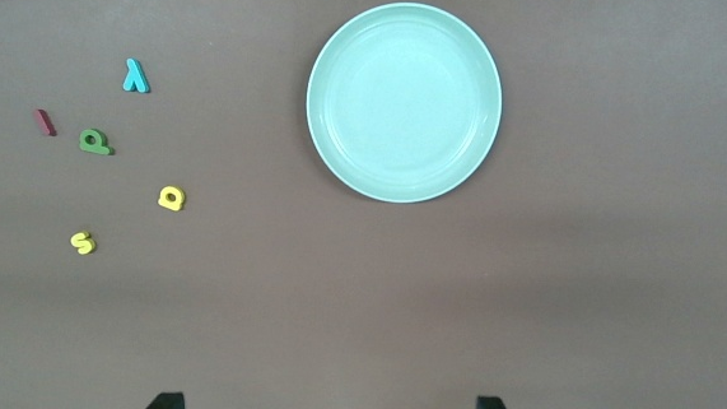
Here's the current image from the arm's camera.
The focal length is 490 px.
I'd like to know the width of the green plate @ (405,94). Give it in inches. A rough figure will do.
8 in wide.

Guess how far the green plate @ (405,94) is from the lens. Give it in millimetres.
519 mm from the camera.

